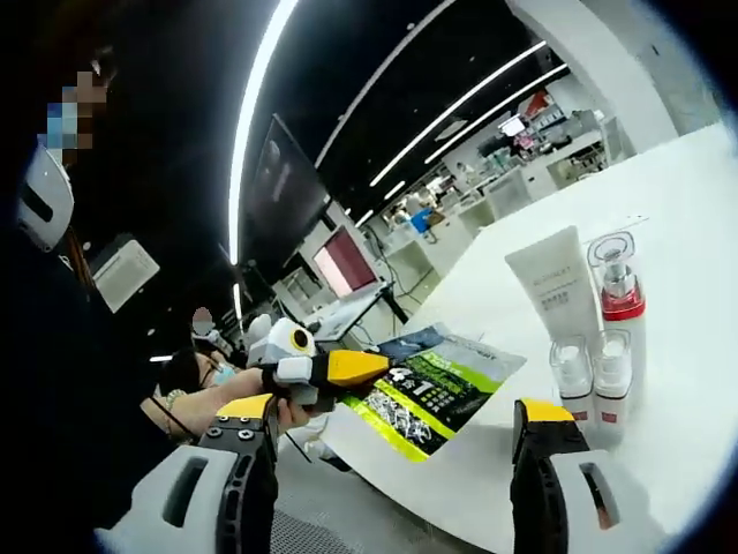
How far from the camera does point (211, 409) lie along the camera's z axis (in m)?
0.196

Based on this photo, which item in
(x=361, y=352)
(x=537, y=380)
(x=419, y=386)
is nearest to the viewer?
(x=419, y=386)

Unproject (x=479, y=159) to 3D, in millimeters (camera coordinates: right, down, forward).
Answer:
(2119, -2859, 4596)

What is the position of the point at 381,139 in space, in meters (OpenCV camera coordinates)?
(-0.061, -2.860, 4.048)

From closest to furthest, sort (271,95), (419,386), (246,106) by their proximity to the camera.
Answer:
(419,386) < (246,106) < (271,95)

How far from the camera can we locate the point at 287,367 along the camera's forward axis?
0.621ft

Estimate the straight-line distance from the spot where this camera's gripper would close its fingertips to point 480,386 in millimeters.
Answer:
60

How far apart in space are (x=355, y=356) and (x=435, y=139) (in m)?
5.949

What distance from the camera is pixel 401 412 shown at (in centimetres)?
14.1

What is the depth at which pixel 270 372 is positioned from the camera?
204 millimetres

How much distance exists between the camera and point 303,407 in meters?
0.205

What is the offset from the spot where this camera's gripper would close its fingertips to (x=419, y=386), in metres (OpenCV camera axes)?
(0.013, 0.012, 0.029)

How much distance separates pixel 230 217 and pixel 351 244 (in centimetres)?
290.4

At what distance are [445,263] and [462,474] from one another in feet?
9.872

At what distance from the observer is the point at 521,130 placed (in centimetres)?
371.8

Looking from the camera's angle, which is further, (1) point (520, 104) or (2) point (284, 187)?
(1) point (520, 104)

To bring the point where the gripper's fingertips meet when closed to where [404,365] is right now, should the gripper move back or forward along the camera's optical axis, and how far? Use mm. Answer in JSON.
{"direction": "forward", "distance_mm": 51}

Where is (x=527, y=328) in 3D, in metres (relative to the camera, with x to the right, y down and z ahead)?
(0.239, 0.068, 0.352)

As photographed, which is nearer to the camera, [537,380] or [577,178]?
[537,380]

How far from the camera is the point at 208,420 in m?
0.189

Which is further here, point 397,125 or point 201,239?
point 397,125

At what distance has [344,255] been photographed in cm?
85.5

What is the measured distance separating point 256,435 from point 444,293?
748 mm

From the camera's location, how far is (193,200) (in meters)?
2.106

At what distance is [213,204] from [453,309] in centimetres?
325.1

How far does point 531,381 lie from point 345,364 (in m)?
0.243

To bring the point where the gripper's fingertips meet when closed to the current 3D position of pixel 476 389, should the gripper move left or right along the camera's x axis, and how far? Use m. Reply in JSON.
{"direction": "right", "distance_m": 0.051}
